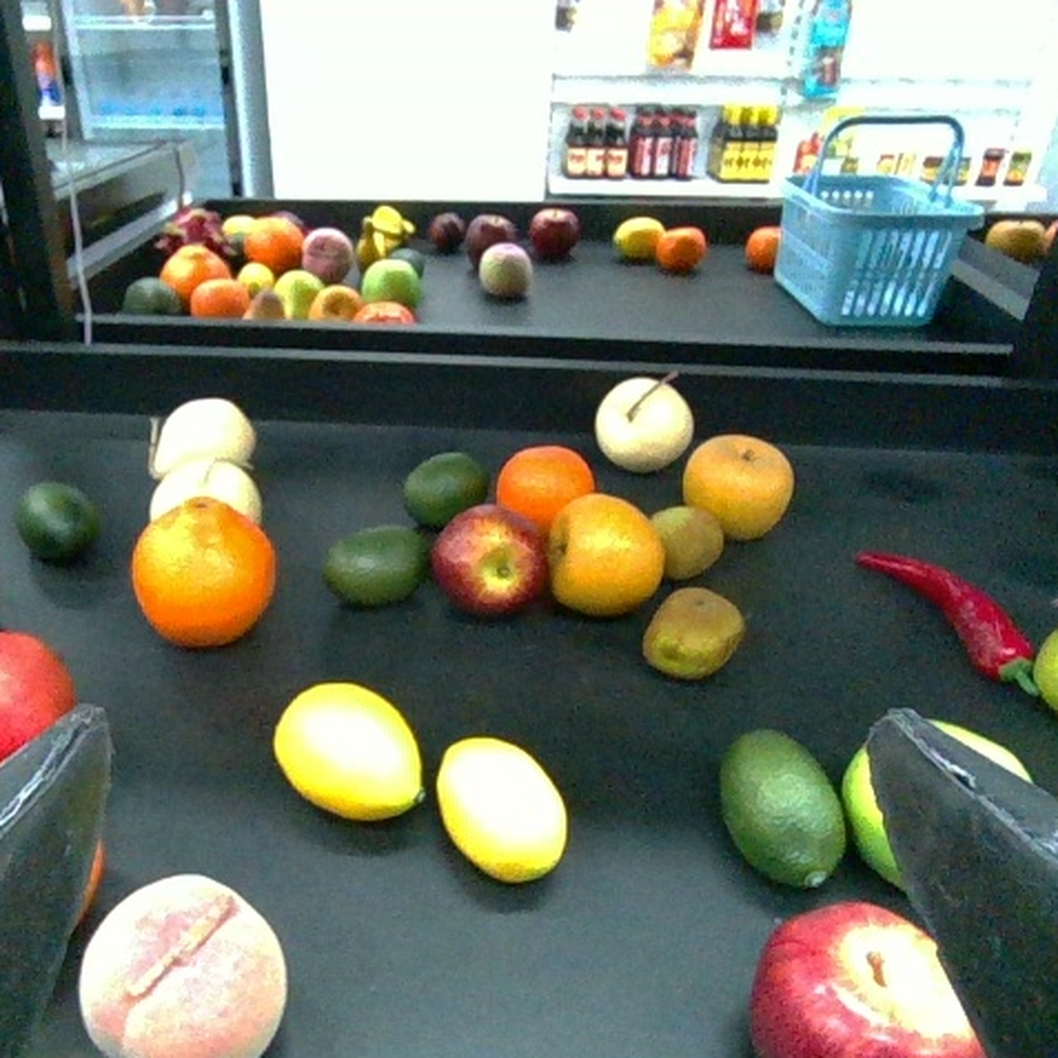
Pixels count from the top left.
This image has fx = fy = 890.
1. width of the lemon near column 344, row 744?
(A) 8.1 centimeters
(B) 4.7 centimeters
A
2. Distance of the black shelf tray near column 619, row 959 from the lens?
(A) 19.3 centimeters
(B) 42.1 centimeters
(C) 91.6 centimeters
B
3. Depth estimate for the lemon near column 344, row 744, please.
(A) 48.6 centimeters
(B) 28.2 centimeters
A
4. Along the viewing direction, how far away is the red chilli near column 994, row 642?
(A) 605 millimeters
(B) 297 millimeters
A
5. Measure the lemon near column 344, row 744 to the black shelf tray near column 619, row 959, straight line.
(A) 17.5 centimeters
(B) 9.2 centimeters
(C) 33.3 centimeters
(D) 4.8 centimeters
A
